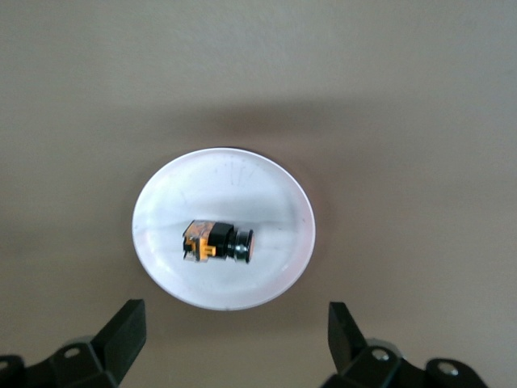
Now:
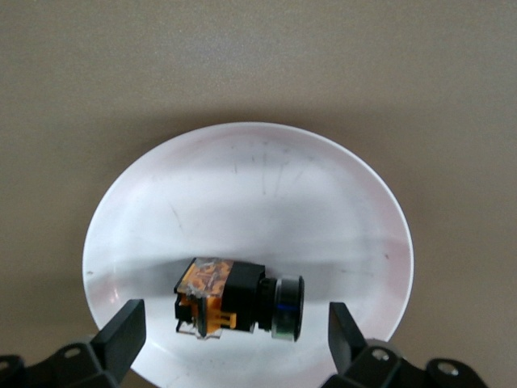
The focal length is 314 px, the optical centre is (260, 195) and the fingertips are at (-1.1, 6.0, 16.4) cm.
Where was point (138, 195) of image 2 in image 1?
[162, 185]
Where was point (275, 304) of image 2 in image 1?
[236, 244]
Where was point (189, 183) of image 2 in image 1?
[190, 178]
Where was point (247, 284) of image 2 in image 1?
[221, 233]
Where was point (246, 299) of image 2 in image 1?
[220, 241]
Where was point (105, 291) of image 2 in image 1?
[144, 237]
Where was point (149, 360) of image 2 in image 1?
[167, 279]
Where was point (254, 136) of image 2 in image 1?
[226, 153]
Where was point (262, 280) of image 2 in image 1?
[230, 232]
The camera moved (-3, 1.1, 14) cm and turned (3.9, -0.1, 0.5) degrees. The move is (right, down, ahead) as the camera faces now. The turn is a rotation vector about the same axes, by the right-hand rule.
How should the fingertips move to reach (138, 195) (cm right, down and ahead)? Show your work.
In image 1: (162, 185)
Lens distortion: small
Corrected for the turn = (162, 185) rotated by (-3.9, 0.1, -0.5) degrees = (163, 207)
Shift in x = 163 − 138 = 25 px
Pixels from centre = 163 − 260 = -97 px
Depth = (focal length × move right − pixels from centre × move ahead) ÷ shift = (314 × (-3) − (-97) × 14) ÷ 25 = (-942 − (-1358)) ÷ 25 = 416 ÷ 25 = 16.6 cm
Right of the camera = (x − centre x) × depth ÷ focal length = (138 − 260) × 16.6 ÷ 314 = -6.4 cm
Down from the camera = (y − centre y) × depth ÷ focal length = (195 − 195) × 16.6 ÷ 314 = 0.0 cm
Offset = (right, down, depth) − fingertips = (-6.4, 0.0, 16.6) − (-1.1, 6.0, 16.4) = (-5.3, -6.0, 0.2) cm
Is that point where the fingertips would close? no
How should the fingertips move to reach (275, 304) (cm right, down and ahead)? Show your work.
In image 1: (236, 244)
Lens distortion: small
Corrected for the turn = (236, 244) rotated by (-3.9, 0.1, -0.5) degrees = (237, 266)
Shift in x = 237 − 275 = -38 px
Pixels from centre = 237 − 260 = -23 px
Depth = (focal length × move right − pixels from centre × move ahead) ÷ shift = (314 × (-3) − (-23) × 14) ÷ (-38) = (-942 − (-322)) ÷ (-38) = -620 ÷ (-38) = 16.3 cm
Right of the camera = (x − centre x) × depth ÷ focal length = (275 − 260) × 16.3 ÷ 314 = 0.8 cm
Down from the camera = (y − centre y) × depth ÷ focal length = (304 − 195) × 16.3 ÷ 314 = 5.7 cm
Offset = (right, down, depth) − fingertips = (0.8, 5.7, 16.3) − (-1.1, 6.0, 16.4) = (1.9, -0.3, -0.1) cm
Is that point where the fingertips would close? yes
